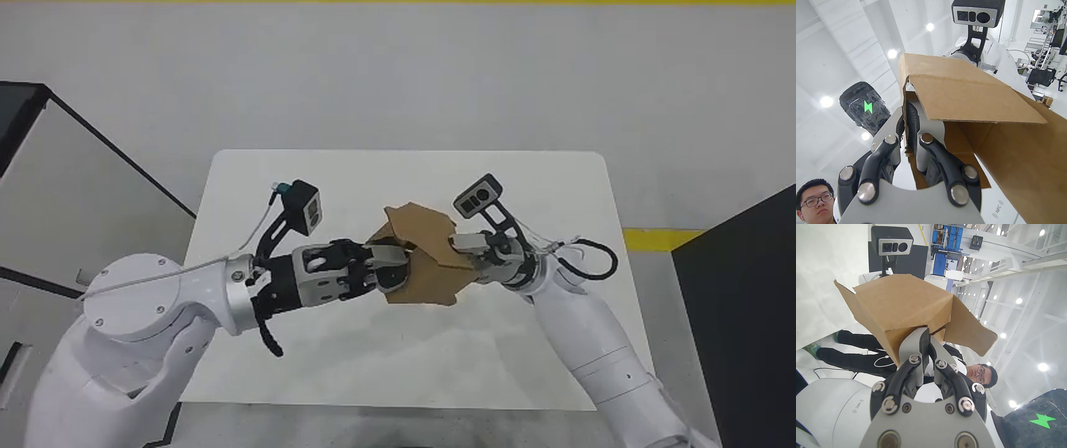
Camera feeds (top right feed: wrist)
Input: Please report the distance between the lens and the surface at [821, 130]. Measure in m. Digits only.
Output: 2.530
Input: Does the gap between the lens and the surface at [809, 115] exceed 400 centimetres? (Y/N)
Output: N
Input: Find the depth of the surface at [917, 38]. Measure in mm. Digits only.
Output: 3809
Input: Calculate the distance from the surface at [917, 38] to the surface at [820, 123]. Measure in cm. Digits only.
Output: 359.0
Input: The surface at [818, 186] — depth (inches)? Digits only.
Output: 21.9
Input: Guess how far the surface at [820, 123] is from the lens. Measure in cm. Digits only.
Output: 248.2
